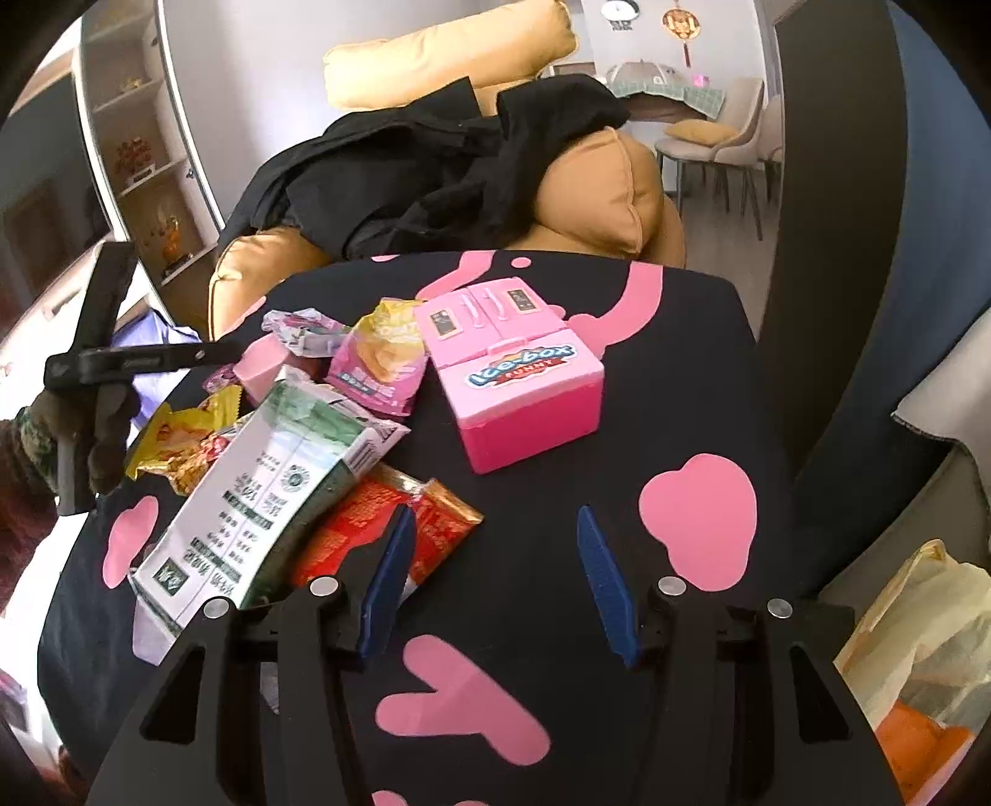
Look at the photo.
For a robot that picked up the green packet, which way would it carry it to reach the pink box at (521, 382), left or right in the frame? right
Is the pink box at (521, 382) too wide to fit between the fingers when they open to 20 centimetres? no
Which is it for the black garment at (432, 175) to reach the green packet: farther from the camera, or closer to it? closer
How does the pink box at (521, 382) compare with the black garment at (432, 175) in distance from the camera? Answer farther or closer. closer
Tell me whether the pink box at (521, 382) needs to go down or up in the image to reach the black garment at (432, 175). up
